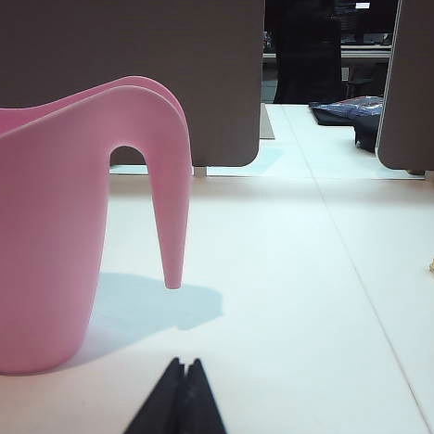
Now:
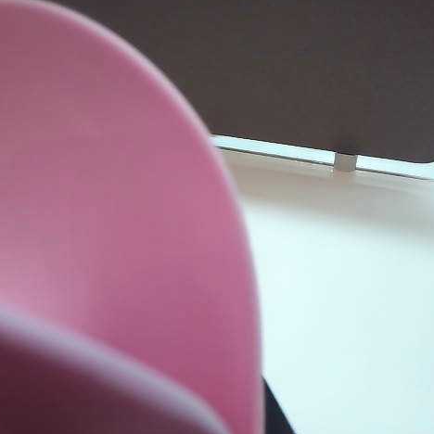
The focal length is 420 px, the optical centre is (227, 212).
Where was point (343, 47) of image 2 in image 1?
[188, 103]
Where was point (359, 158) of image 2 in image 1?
[207, 168]
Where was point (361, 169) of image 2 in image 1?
[209, 175]
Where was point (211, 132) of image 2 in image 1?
[110, 161]
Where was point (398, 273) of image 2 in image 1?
[236, 213]
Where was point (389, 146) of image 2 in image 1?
[223, 158]
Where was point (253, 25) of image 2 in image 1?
hidden
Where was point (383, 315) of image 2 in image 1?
[232, 227]
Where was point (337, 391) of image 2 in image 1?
[215, 253]
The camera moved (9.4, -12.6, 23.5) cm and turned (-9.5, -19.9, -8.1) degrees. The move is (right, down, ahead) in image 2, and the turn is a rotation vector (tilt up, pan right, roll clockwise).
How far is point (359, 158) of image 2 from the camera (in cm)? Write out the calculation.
In image 1: (207, 168)
Lens distortion: small
Corrected for the turn = (207, 168) rotated by (9.5, 19.9, 8.1) degrees = (371, 100)
Parallax in y = 100 - 158 = -58 px
Pixels from centre = 100 - 212 = -112 px
Depth = (focal length * move down - pixels from centre * move ahead) / parallax = (420 * (-12.6) - (-112) * 23.5) / (-58) = (-5292 - (-2632)) / (-58) = -2660 / (-58) = 45.9 cm
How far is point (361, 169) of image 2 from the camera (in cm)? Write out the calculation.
In image 1: (209, 175)
Lens distortion: small
Corrected for the turn = (209, 175) rotated by (9.5, 19.9, 8.1) degrees = (372, 107)
Parallax in y = 107 - 169 = -62 px
Pixels from centre = 107 - 212 = -105 px
Depth = (focal length * move down - pixels from centre * move ahead) / parallax = (420 * (-12.6) - (-105) * 23.5) / (-62) = (-5292 - (-2467.5)) / (-62) = -2824.5 / (-62) = 45.6 cm
